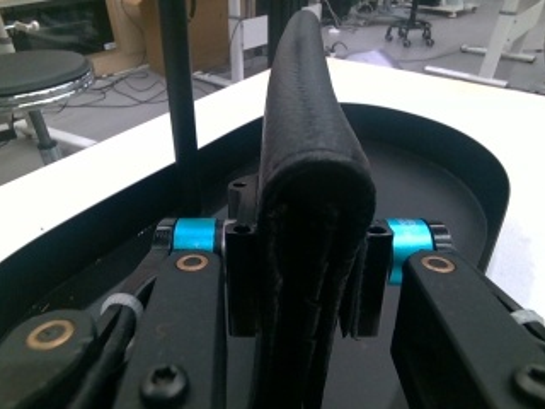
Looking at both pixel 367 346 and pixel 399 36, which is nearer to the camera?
pixel 367 346

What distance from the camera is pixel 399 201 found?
226 millimetres

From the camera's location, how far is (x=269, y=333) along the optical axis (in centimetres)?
7.7

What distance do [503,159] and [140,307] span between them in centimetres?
28.1

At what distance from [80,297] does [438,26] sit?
4165 mm

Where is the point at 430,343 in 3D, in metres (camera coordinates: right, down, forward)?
(0.027, 0.024, 0.063)

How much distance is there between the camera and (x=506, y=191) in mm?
189

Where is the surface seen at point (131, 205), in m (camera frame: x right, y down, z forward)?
(-0.070, 0.000, 0.181)

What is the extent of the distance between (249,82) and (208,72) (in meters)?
2.034

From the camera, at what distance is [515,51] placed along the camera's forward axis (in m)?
2.685

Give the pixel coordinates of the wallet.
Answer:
(314, 171)

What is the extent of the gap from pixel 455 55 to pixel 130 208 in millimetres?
3169

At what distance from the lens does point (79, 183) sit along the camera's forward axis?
265mm

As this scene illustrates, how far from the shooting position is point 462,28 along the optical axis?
11.476 feet

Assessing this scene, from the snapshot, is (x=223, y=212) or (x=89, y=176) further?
(x=89, y=176)

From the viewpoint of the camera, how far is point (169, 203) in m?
0.198

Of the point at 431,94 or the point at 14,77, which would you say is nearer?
the point at 431,94

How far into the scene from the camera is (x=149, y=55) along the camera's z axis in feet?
7.669
